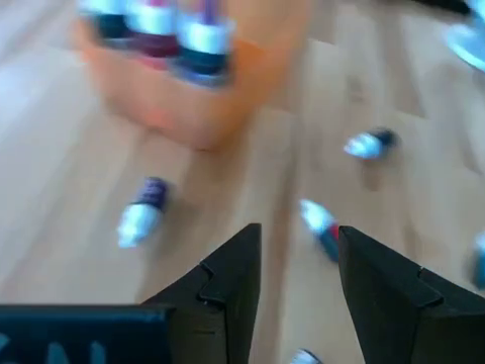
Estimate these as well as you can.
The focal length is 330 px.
Query: Compute the lateral displacement of the bottle located at (142, 213) from the center of the fingertips. Measure in inches. Roughly is fine. Use signs: + is right.
Result: -4
Query: how far ahead along the gripper direction is the bottle located at (142, 213)
Measure in inches. Roughly is fine.
Result: 4
